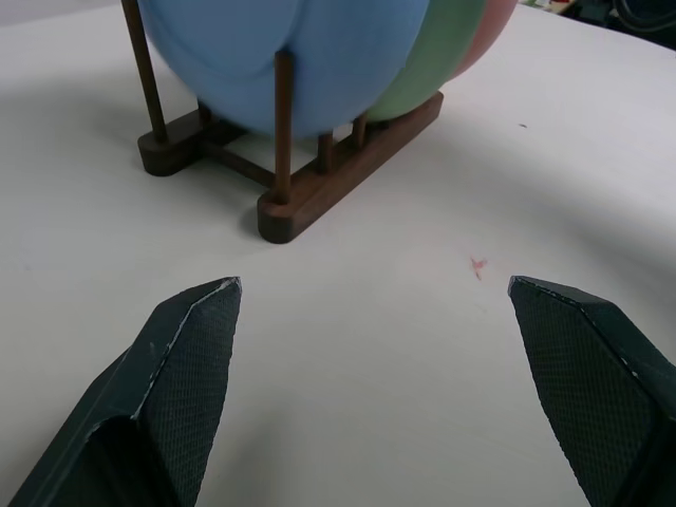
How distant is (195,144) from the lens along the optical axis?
10.56 inches

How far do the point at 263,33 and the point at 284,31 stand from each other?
0.012 metres

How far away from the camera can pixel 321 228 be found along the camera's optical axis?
0.794 ft

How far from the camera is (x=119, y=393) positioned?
0.192 ft

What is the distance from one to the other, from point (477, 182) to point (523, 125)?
0.111 metres

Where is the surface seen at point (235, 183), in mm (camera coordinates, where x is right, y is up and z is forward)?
(-65, 45, 263)

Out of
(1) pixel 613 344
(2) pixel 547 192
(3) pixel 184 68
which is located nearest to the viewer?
(1) pixel 613 344

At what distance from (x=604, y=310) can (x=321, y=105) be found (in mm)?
151

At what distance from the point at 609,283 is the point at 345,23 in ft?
0.637

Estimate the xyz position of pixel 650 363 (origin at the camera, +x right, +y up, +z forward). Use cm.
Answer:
(4.7, -1.7, 6.3)

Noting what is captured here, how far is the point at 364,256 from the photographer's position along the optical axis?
22.9 centimetres

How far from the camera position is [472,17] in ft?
0.703

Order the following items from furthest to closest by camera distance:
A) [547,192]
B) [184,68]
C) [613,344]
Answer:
[547,192] → [184,68] → [613,344]

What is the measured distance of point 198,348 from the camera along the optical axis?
75 mm

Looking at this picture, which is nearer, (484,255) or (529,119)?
(484,255)

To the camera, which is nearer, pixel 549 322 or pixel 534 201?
pixel 549 322

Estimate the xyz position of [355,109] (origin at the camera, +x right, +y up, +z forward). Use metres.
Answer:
(0.008, 0.069, 0.198)

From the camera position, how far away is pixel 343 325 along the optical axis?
0.192 m

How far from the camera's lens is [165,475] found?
0.061 m

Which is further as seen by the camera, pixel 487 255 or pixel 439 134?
pixel 439 134

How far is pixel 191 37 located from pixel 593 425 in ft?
0.711

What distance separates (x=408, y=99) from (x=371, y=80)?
0.267ft

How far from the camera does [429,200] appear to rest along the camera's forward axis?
0.270 metres
